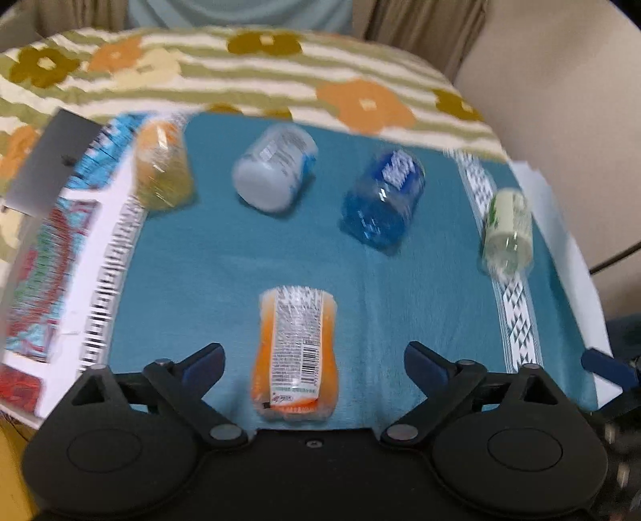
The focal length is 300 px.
<question>I want the one farther from the camera, the point at (568, 301) or the point at (450, 386).</question>
<answer>the point at (568, 301)</answer>
<question>Which of the two, the point at (255, 111) or the point at (348, 77), is further from the camera?</question>
<answer>the point at (348, 77)</answer>
<question>Camera distance of the point at (221, 187), in inches? Say it as you would aloud.</question>
<answer>twelve inches</answer>
<question>the depth at the point at (410, 457), in inches? Say it as you would aloud.</question>
<answer>two inches</answer>
<question>Could you tell me how far apart the point at (410, 457) and the point at (422, 119) really are, in inches? Say it as you would aloud.</question>
<answer>thirty-five inches</answer>
